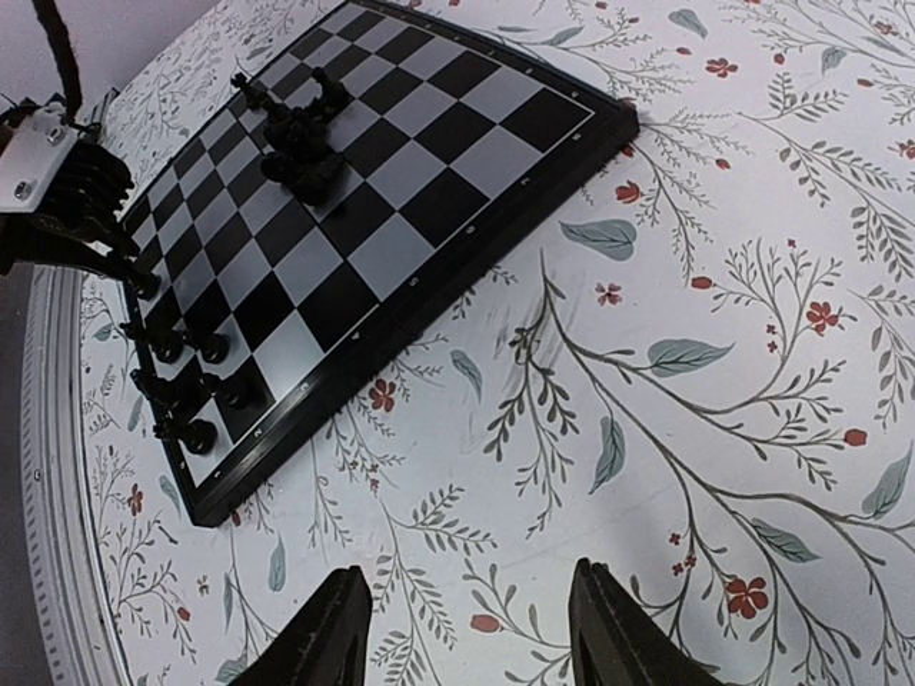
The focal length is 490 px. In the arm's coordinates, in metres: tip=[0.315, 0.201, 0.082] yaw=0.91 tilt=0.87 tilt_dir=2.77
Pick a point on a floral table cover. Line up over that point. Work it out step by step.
Floral table cover: pixel (668, 396)
Going straight down, the gripper lands at: (536, 560)
Error right in the image: about 0.052 m
Error up in the image: about 0.053 m
Image right, in the arm's axes = (cos(yaw), sin(yaw)) = (cos(0.91), sin(0.91)) = (0.614, 0.790)
Image up, in the arm's axes = (-sin(yaw), cos(yaw)) = (-0.790, 0.614)
Move = error right * image right + error up * image up = 0.052 * (0.614, 0.790) + 0.053 * (-0.790, 0.614) = (-0.010, 0.074) m
Target = tip + move = (0.315, 0.201) + (-0.010, 0.074) = (0.305, 0.275) m
Length of the move = sqrt((-0.010)^2 + 0.074^2) = 0.075 m
Lined up before moving (within 0.02 m)? 0.075 >= 0.02, so no
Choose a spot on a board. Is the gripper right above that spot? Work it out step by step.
Board: pixel (465, 139)
Going straight down, the gripper lands at: (536, 560)
Error right in the image: about -0.015 m
Error up in the image: about 0.182 m
Image right, in the arm's axes = (cos(yaw), sin(yaw)) = (cos(0.91), sin(0.91)) = (0.614, 0.790)
Image up, in the arm's axes = (-sin(yaw), cos(yaw)) = (-0.790, 0.614)
Move = error right * image right + error up * image up = -0.015 * (0.614, 0.790) + 0.182 * (-0.790, 0.614) = (-0.153, 0.100) m
Target = tip + move = (0.315, 0.201) + (-0.153, 0.100) = (0.162, 0.301) m
Length of the move = sqrt((-0.153)^2 + 0.100^2) = 0.183 m
Lined up (within 0.02 m)? 0.183 >= 0.02, so no
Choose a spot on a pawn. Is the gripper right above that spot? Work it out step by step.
Pawn: pixel (198, 435)
Going straight down, the gripper lands at: (536, 560)
Error right in the image: about -0.153 m
Error up in the image: about 0.051 m
Image right, in the arm's axes = (cos(yaw), sin(yaw)) = (cos(0.91), sin(0.91)) = (0.614, 0.790)
Image up, in the arm's axes = (-sin(yaw), cos(yaw)) = (-0.790, 0.614)
Move = error right * image right + error up * image up = -0.153 * (0.614, 0.790) + 0.051 * (-0.790, 0.614) = (-0.134, -0.090) m
Target = tip + move = (0.315, 0.201) + (-0.134, -0.090) = (0.181, 0.111) m
Length of the move = sqrt((-0.134)^2 + (-0.090)^2) = 0.161 m
Lined up (within 0.02 m)? 0.161 >= 0.02, so no
